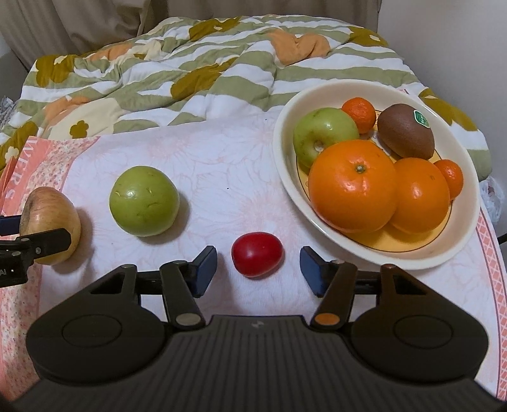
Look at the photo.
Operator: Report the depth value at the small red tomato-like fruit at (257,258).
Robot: 149 millimeters
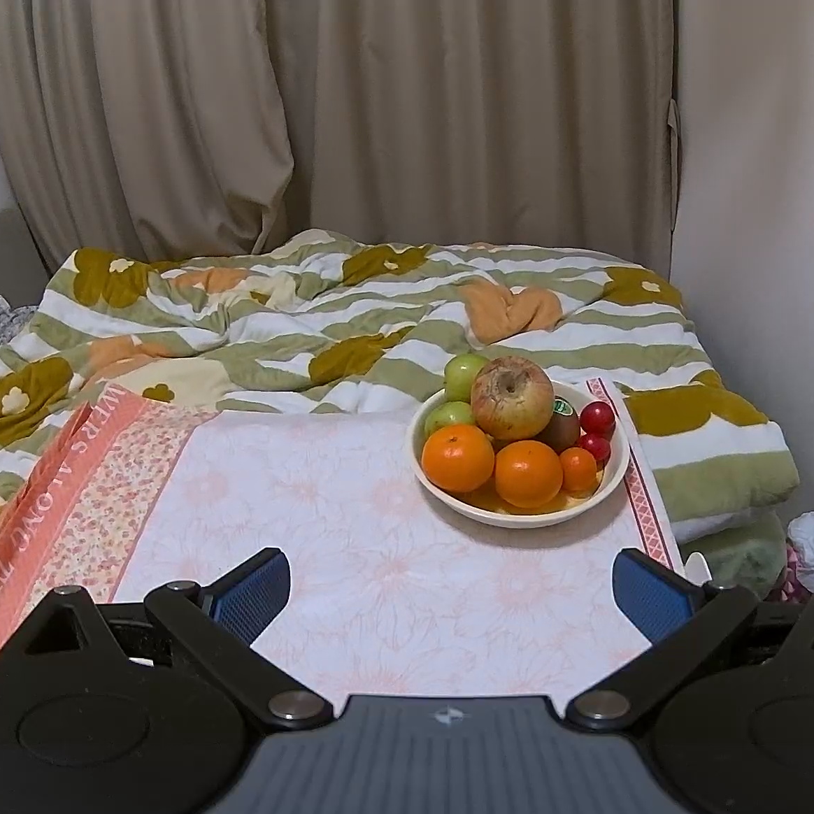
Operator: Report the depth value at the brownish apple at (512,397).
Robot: 423 millimeters
